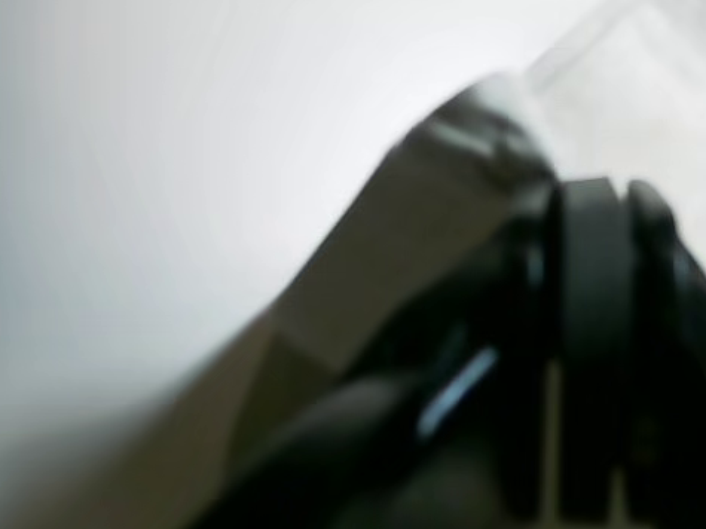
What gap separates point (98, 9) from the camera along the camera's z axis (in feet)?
0.766

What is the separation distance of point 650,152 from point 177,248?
0.154 metres

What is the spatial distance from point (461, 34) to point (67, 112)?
11.3 centimetres

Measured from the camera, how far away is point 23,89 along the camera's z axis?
0.223 meters

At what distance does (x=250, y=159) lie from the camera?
23.2cm

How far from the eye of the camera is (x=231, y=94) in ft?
0.773

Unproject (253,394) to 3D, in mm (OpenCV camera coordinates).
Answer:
(-23, 33, 215)

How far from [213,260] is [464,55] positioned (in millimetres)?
101

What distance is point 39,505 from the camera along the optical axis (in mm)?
199

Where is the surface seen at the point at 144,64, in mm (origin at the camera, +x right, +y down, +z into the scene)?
(-51, -52, 232)

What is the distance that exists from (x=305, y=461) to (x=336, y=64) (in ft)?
0.618

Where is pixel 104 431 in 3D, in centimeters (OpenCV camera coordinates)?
(-5.4, 3.9, 20.6)

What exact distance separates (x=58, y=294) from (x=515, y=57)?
0.488 feet

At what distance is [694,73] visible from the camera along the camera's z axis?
11.07 inches

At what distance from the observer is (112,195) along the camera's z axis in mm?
221

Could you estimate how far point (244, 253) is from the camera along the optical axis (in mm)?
225

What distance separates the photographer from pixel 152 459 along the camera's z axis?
20.6 cm

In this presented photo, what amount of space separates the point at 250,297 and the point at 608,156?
125 millimetres
